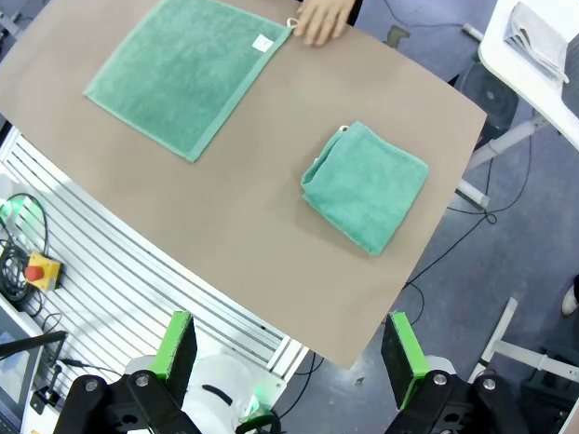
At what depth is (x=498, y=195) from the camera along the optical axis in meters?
1.509

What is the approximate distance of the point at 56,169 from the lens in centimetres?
74.2

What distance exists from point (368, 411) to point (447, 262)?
798mm

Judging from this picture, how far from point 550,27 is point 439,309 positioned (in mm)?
1267

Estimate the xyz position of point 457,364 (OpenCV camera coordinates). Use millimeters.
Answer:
(818, 716, 1395)

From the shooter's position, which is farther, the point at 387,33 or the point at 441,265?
the point at 387,33

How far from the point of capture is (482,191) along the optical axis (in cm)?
151.7

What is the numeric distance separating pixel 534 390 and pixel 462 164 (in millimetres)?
1514

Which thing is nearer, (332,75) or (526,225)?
(332,75)

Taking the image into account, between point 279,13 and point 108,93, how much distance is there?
1.346 ft

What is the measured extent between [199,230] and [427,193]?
424mm

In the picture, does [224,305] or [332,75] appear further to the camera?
[224,305]

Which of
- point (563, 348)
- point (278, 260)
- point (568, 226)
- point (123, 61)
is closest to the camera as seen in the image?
point (278, 260)

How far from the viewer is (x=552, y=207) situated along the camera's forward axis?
58.77 inches

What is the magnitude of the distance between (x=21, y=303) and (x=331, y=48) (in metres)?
0.996

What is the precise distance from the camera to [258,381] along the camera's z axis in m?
0.665

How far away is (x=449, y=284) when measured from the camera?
57.20 inches

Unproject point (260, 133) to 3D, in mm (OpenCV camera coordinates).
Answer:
(-54, -153, 609)

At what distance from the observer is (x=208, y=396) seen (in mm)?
477

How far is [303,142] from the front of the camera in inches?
23.91

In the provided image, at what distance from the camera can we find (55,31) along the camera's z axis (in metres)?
0.653

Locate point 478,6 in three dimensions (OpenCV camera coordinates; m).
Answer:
(1.254, -1.410, 1.677)

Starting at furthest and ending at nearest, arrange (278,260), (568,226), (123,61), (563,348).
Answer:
(568,226), (563,348), (123,61), (278,260)
